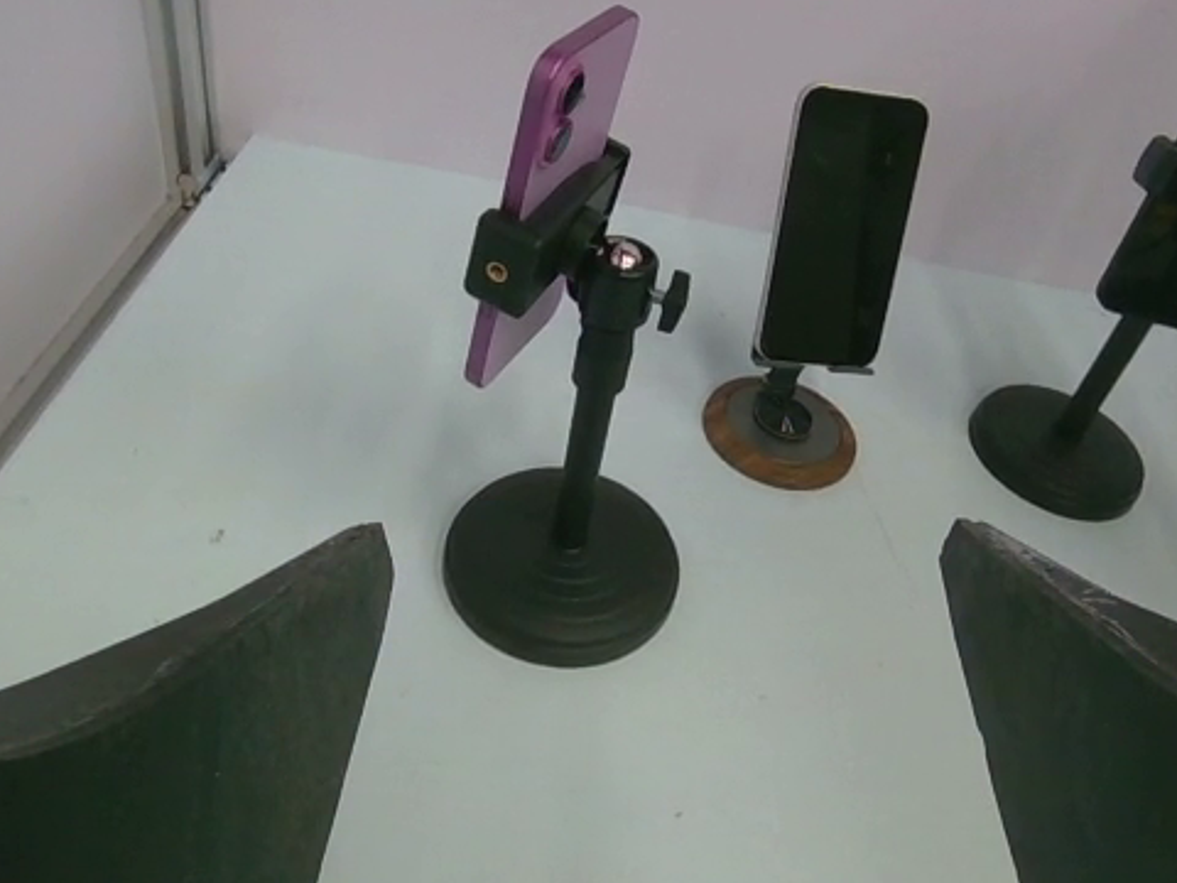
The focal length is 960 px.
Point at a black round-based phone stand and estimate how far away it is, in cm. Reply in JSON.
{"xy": [1085, 477], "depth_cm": 58.2}
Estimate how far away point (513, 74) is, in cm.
67.7
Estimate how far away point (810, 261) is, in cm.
50.1
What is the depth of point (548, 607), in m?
0.43
